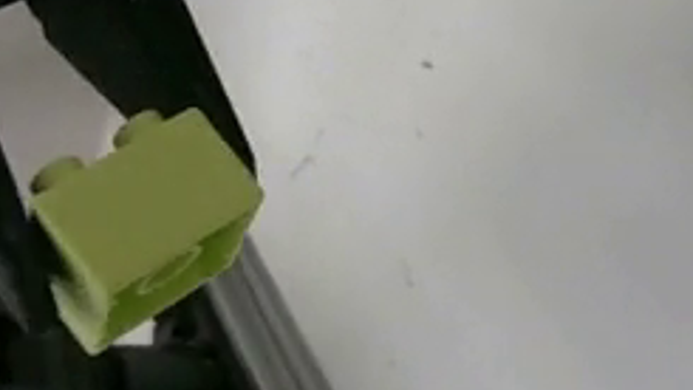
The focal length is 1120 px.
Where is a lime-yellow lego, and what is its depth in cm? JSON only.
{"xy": [145, 224], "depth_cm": 17.4}
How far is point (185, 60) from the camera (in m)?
0.187
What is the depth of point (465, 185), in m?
0.459
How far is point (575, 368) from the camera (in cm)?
39.8
